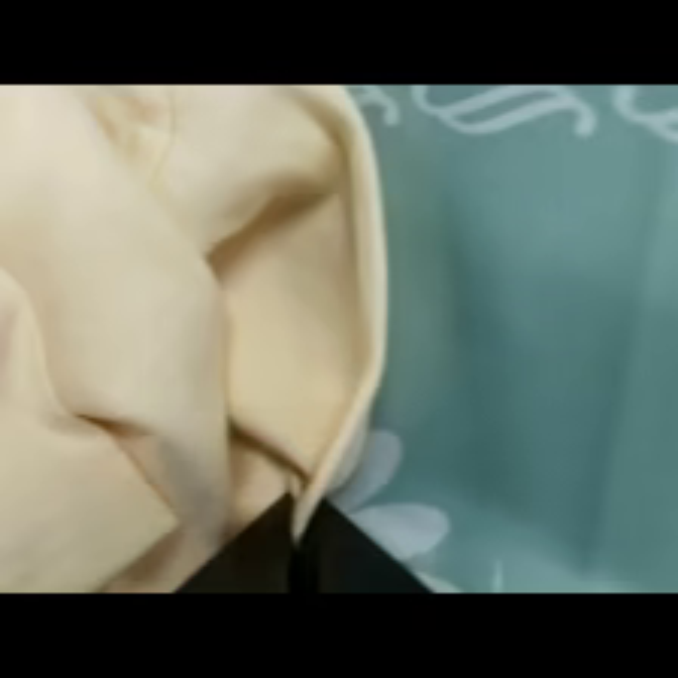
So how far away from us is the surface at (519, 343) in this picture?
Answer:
The distance from the camera to the surface at (519, 343) is 0.129 meters.
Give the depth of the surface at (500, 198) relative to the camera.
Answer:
The camera depth at the surface at (500, 198) is 0.122 meters.
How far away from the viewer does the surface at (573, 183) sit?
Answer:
The photo places the surface at (573, 183) at a depth of 0.116 meters.
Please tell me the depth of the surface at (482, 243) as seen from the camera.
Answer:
The surface at (482, 243) is at a depth of 0.126 meters.
